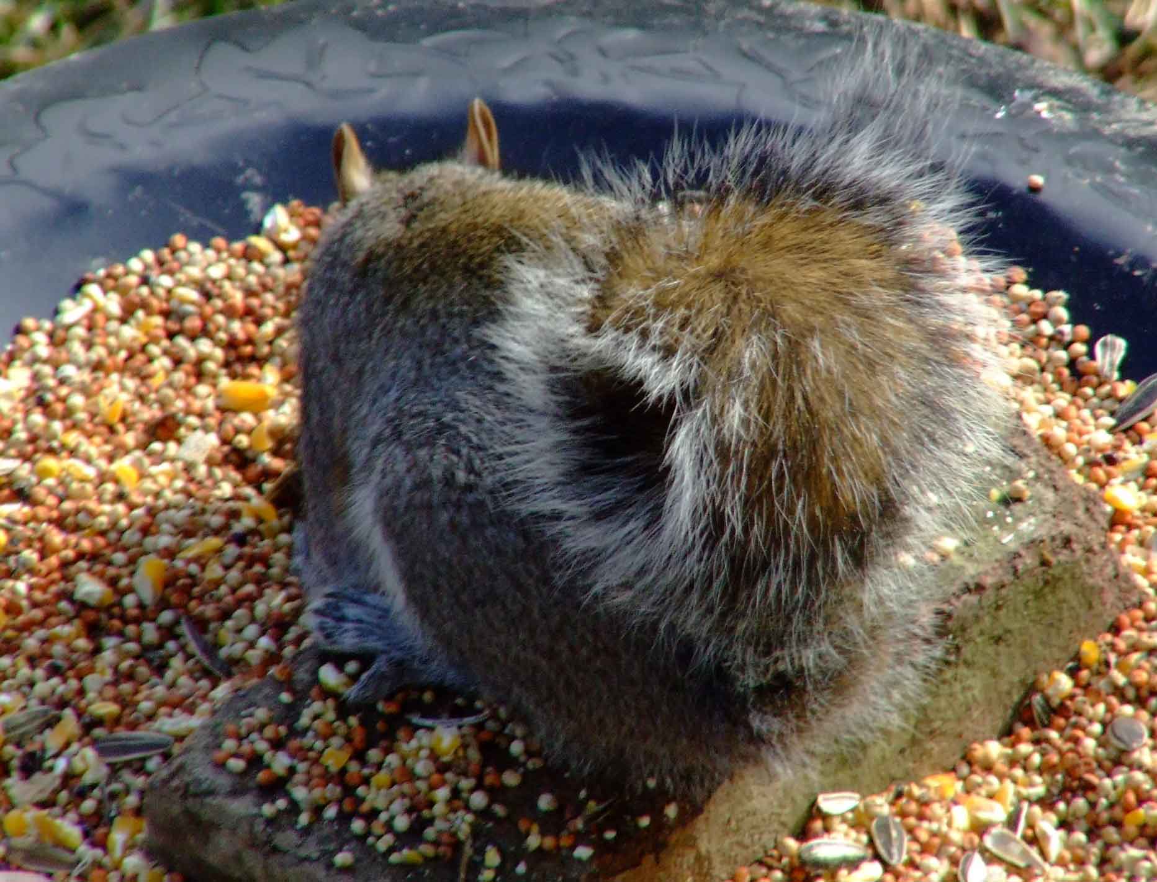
- Say which is nearer to the lens: point (1083,307) or point (990,677).
= point (990,677)
- camera to the sunflower seed at pixel (131,746) distance pls
[centimeters] Number only.
= 30.0
- which one closer to camera, point (297,699) or point (685,427)?
= point (685,427)
- Can you estimate how far point (990,677) is from the sunflower seed at pixel (131,746), in centimeters? Number only.
= 13.2
